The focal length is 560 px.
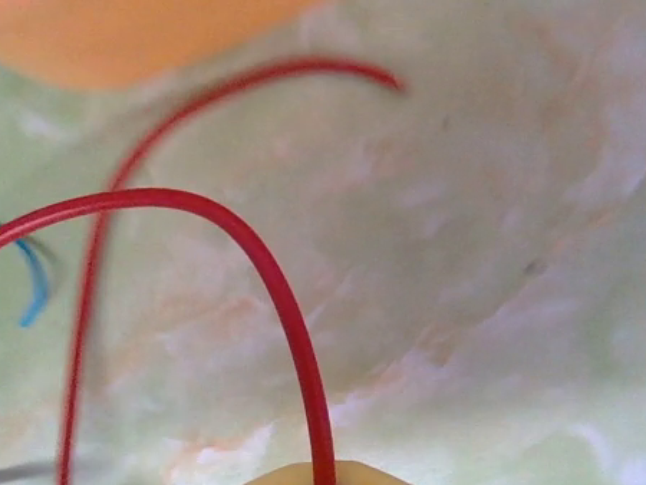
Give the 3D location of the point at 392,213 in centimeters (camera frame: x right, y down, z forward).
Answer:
(1.7, -0.7, 14.1)

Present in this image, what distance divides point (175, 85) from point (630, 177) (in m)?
0.117

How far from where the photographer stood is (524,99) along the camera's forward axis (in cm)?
14.1

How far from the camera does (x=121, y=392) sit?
0.144 m

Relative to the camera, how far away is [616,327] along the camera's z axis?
13.5cm

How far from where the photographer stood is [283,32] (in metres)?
0.146

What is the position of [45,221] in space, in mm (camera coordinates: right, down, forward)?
(-74, -5, 147)

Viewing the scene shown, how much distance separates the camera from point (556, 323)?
137 mm

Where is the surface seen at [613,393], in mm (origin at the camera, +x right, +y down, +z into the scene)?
(71, 37, 134)

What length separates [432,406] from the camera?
13.7cm

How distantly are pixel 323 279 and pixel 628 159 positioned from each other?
0.263 ft

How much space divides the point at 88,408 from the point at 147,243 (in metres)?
0.046

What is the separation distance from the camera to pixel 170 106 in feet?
0.485

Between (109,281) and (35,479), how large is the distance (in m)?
0.057

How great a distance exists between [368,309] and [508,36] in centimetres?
7.7

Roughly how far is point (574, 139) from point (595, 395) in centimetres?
6.3

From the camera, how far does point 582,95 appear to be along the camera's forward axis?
14.0cm

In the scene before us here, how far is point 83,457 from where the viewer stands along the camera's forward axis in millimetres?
143
